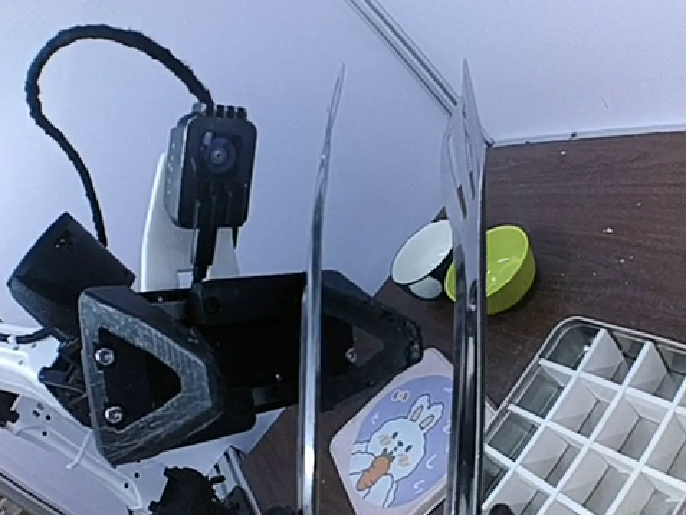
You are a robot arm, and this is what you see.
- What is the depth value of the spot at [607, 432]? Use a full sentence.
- The photo places the spot at [607, 432] at a depth of 29.9 cm.
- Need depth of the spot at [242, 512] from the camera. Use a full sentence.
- The camera is separated from the spot at [242, 512] by 60.8 cm.
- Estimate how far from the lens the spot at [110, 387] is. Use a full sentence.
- The range from the camera to the spot at [110, 387] is 15.9 cm.
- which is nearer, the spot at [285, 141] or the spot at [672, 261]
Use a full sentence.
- Looking at the spot at [285, 141] and the spot at [672, 261], the camera sits closer to the spot at [672, 261].
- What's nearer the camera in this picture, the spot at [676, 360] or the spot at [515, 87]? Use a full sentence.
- In the depth comparison of the spot at [676, 360] and the spot at [515, 87], the closer one is the spot at [676, 360].
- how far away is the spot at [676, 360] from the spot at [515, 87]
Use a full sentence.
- Going straight from the spot at [515, 87] to the spot at [676, 360] covers 55.2 cm.
